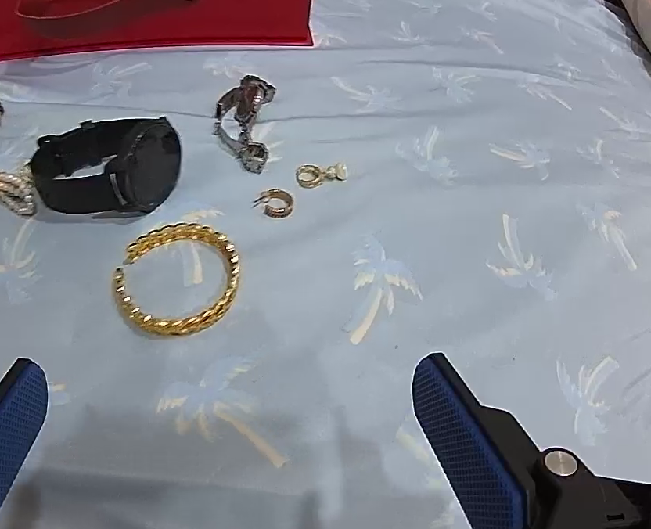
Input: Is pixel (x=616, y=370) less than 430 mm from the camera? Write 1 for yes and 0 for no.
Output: 1
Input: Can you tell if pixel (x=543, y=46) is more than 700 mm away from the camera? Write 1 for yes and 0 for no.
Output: 0
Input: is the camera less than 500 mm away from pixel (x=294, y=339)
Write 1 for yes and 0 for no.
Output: 1
